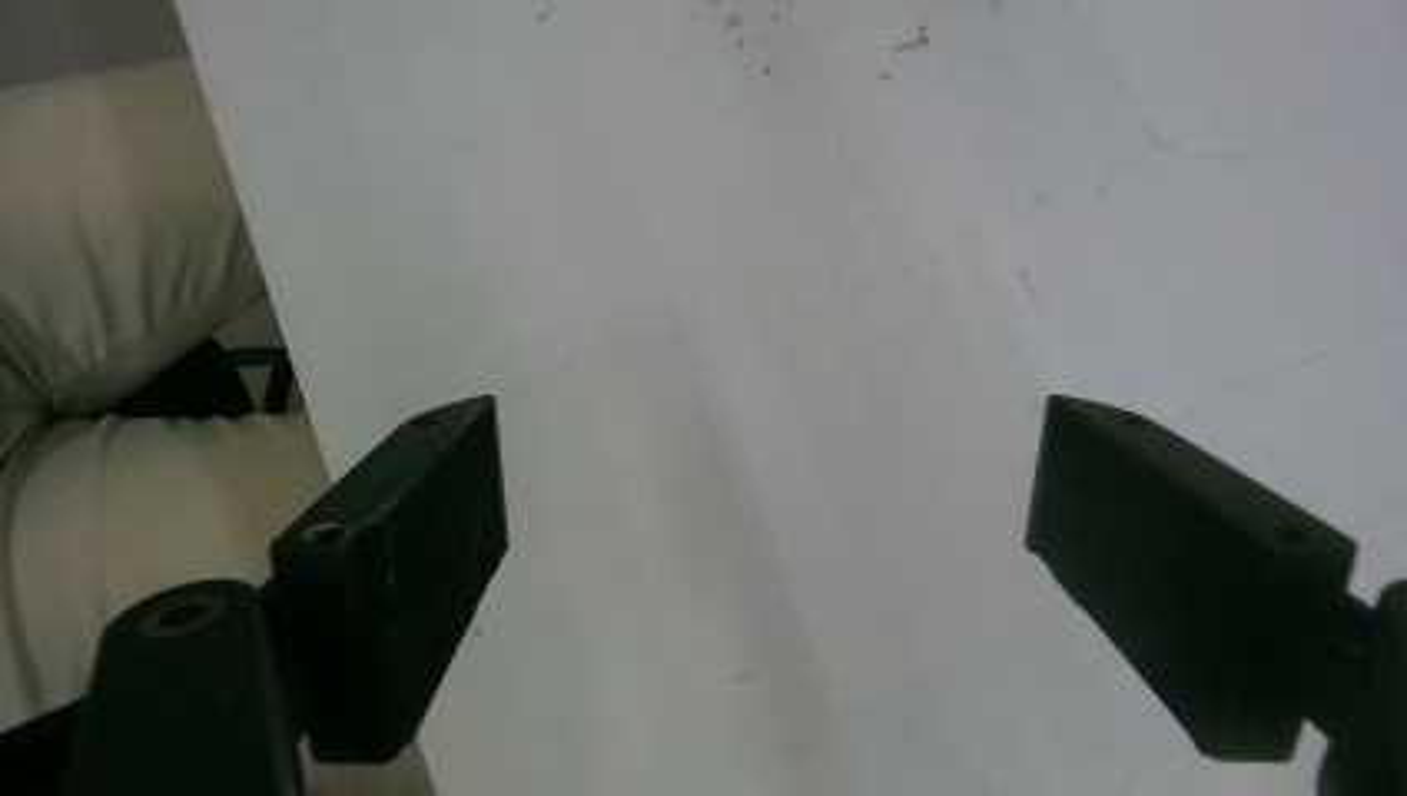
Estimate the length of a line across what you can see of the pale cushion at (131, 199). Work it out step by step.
Physical size: about 18.9 cm
Edge pixels: (131, 67), (131, 389)
Apparent size = 389 - 67 = 322 px
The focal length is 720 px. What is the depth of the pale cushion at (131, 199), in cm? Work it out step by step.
Depth = focal length * physical size / apparent size = 720 * 18.9 / 322 = 42.3 cm
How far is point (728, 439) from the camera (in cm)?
23.3
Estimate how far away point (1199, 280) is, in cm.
24.1
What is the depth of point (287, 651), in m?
0.067
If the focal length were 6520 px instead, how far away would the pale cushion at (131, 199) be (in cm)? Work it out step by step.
Depth = focal length * physical size / apparent size = 6520 * 18.9 / 322 = 382.7 cm
